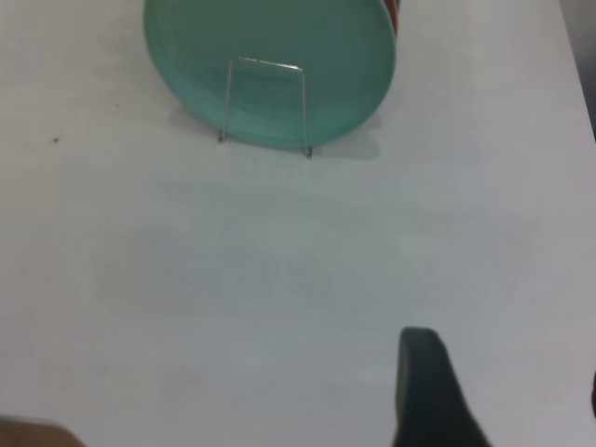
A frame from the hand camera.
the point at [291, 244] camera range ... 478mm
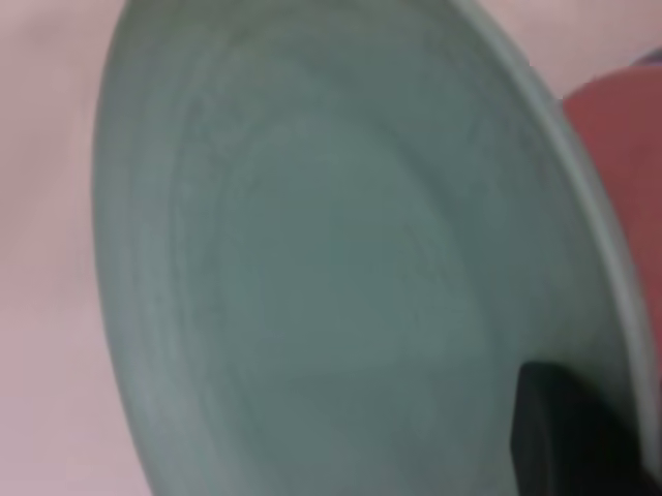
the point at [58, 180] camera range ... 331mm
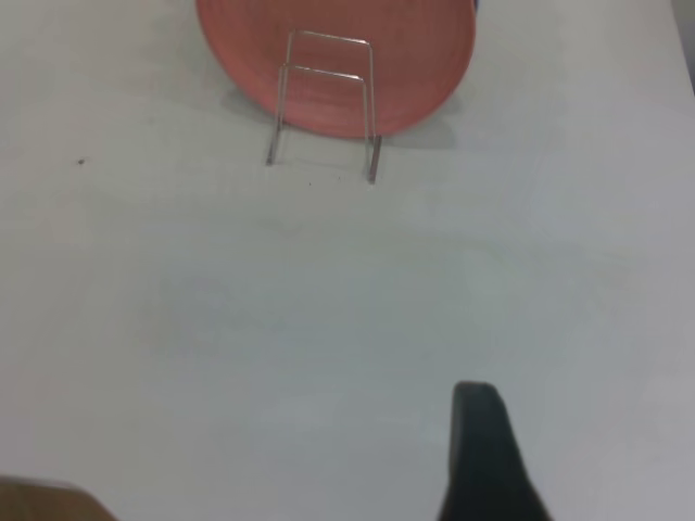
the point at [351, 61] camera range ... 512mm
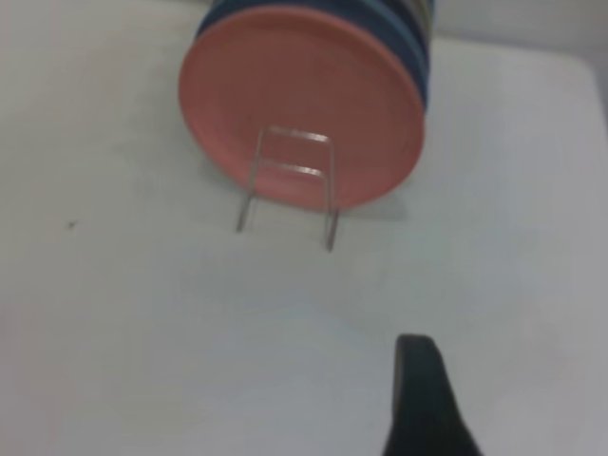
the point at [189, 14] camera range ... 671mm
